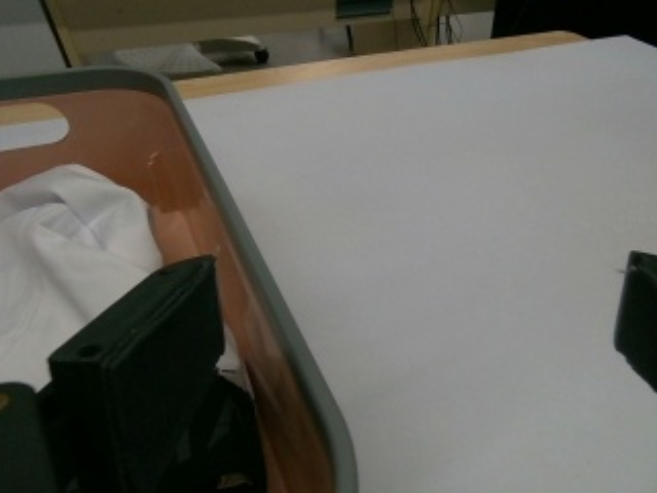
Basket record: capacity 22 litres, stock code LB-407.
Can you tell how far the spot at (608, 356) is from the camera? Answer: 21.5 cm
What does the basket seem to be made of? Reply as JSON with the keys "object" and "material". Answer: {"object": "basket", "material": "plastic"}
Say the depth of the white cloth @ (37, 268). Answer: 19.4 cm
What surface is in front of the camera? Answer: A white tabletop with a wooden edge
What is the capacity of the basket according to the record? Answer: 22 litres
How far away does the spot at (547, 222) sit from the point where this was shot? Answer: 29.4 cm
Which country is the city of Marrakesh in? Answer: Marrakesh is in Morocco.
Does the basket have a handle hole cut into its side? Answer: Yes, there is a rounded handle opening in the basket's side.
From the viewpoint of this shot, is the white desk @ (489, 175) under 15 cm away? Answer: No
